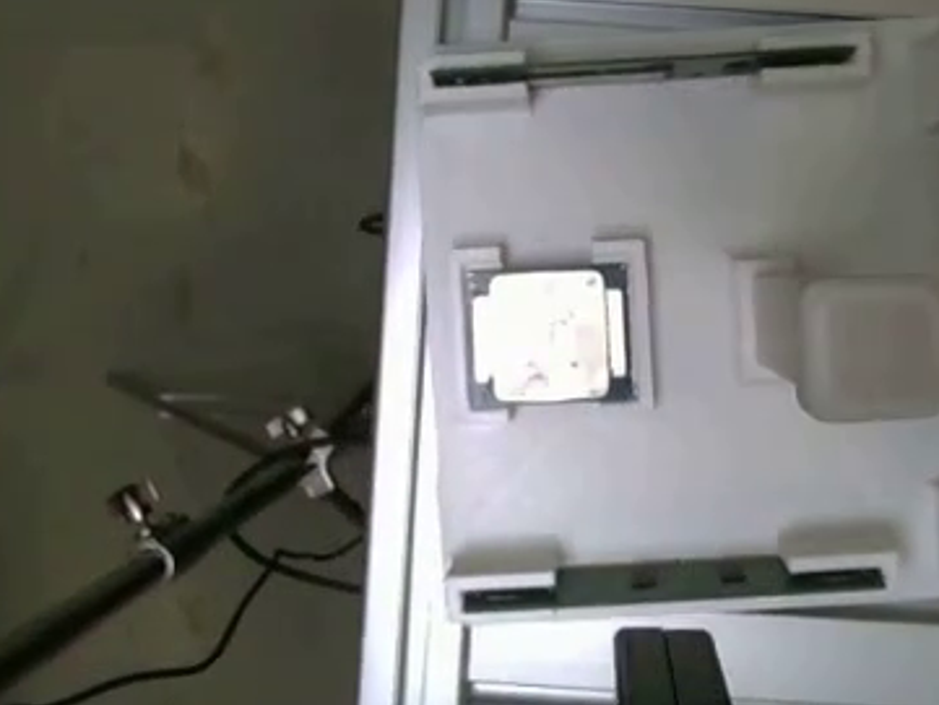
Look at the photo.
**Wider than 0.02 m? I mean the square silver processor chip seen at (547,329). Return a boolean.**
true

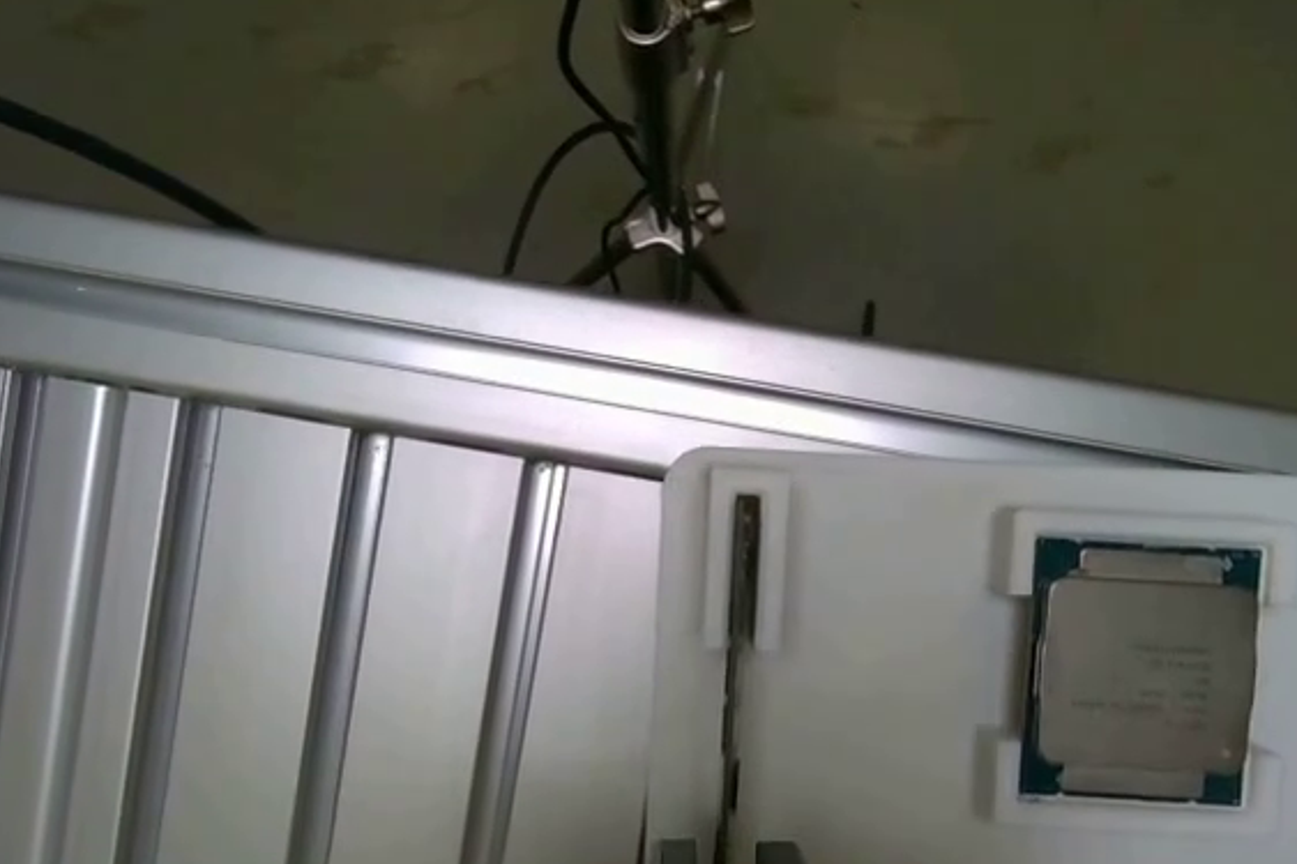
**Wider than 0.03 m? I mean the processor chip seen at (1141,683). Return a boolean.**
true

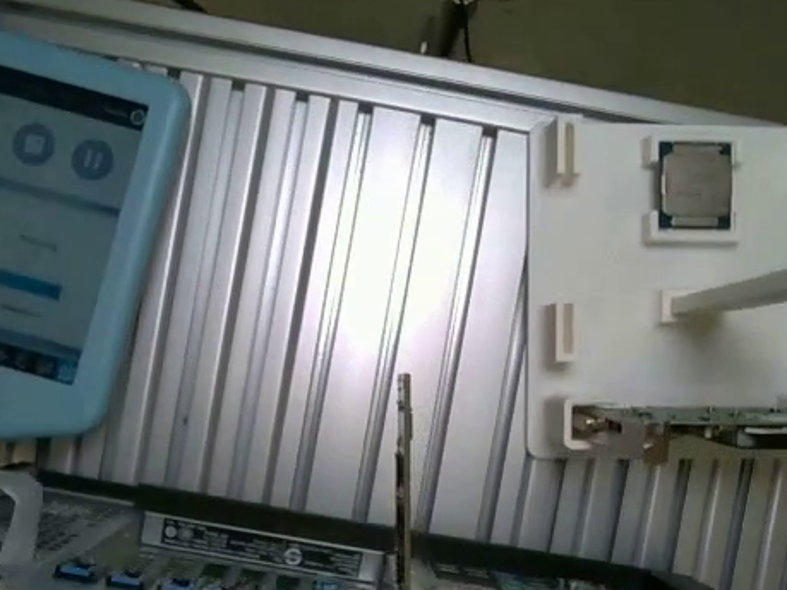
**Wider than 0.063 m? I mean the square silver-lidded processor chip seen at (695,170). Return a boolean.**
false

